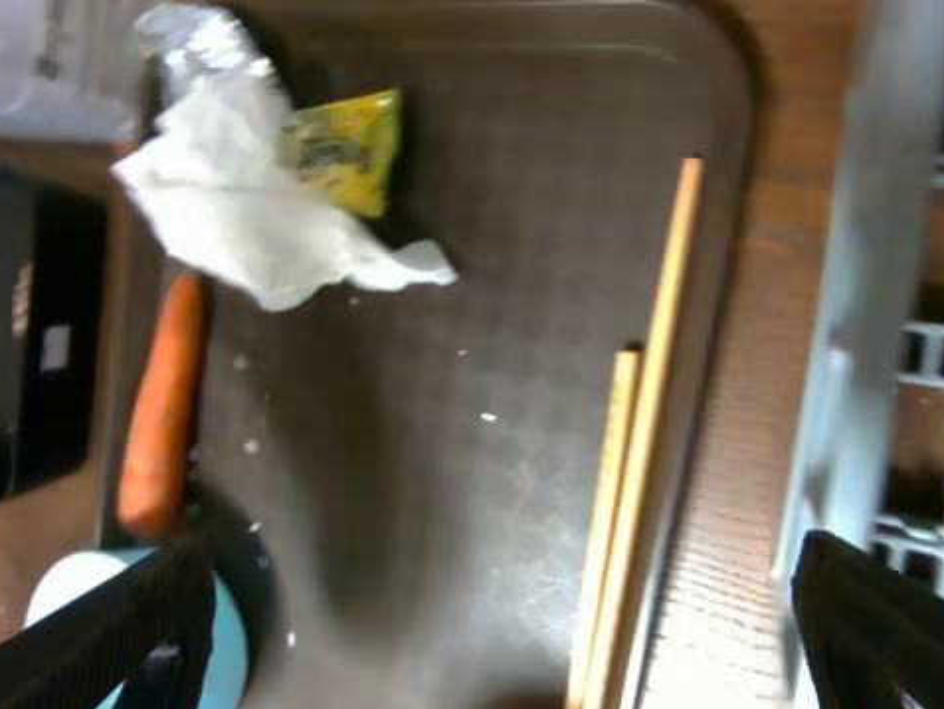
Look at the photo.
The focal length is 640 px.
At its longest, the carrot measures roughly 136 mm.
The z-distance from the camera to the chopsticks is 237 mm.
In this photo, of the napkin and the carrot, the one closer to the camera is the napkin.
